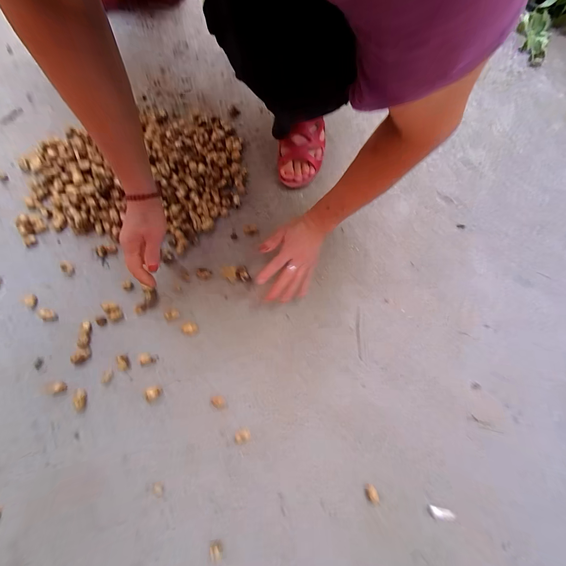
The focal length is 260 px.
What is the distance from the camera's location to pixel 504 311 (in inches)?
18.12

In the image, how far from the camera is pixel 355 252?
487 millimetres

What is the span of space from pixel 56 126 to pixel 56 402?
0.531 meters

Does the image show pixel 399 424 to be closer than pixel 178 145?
Yes

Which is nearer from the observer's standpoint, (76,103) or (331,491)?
(76,103)

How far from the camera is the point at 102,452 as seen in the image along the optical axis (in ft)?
1.334

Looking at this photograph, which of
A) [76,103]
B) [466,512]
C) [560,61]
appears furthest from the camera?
[560,61]

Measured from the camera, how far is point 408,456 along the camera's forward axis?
422 mm

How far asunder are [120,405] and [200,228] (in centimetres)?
32.8

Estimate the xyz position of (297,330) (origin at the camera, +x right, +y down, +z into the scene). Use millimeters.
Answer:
(26, 85, 461)

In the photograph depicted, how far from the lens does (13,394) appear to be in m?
0.414

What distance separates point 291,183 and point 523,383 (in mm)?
534

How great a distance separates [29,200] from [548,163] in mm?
1029

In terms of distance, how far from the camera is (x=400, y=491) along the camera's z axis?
412 millimetres

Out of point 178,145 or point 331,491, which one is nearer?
point 331,491

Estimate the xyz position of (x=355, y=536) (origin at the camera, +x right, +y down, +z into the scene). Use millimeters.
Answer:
(111, 387, 395)

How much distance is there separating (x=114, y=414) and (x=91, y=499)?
12.1 cm

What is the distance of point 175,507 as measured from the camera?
395 millimetres

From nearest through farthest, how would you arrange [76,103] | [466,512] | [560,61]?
[76,103]
[466,512]
[560,61]

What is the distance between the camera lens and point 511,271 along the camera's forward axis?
1.577ft

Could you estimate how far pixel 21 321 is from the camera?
44.7 centimetres

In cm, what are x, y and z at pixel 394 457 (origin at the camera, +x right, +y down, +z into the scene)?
(18.2, 28.5, 42.2)

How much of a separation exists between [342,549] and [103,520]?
363 millimetres
